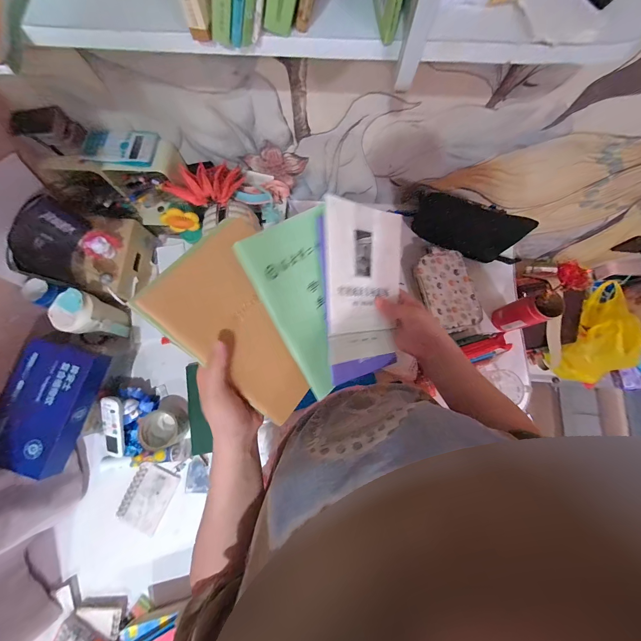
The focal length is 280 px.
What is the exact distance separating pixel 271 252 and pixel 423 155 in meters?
0.51

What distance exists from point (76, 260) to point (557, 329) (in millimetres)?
1308

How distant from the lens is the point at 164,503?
645 millimetres

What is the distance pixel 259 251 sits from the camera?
0.30 m

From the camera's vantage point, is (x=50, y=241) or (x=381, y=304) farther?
(x=50, y=241)

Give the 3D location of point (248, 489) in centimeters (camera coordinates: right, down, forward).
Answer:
(-8.5, 20.0, 33.2)

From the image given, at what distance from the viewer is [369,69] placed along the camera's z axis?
443 millimetres

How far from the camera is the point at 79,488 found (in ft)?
2.05

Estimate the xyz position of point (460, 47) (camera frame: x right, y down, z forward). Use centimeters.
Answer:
(14.7, -28.4, 29.0)

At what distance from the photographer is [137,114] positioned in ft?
1.89

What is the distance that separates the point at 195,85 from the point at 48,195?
401 millimetres

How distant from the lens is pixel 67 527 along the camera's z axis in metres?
0.62

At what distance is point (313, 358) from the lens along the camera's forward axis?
1.129ft

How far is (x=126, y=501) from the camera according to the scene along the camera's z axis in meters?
0.64

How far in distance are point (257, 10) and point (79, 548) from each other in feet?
3.24

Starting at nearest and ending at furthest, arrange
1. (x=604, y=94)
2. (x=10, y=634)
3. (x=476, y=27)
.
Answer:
(x=476, y=27), (x=604, y=94), (x=10, y=634)

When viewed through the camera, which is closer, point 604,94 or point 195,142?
point 604,94

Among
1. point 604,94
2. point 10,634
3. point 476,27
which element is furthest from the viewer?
point 10,634

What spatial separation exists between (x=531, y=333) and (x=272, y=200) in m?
0.90

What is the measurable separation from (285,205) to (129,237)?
395 millimetres

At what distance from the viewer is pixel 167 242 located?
78.7cm

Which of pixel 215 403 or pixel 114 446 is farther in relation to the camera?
pixel 114 446

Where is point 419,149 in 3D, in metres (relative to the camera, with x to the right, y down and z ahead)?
(0.216, -0.371, 0.604)
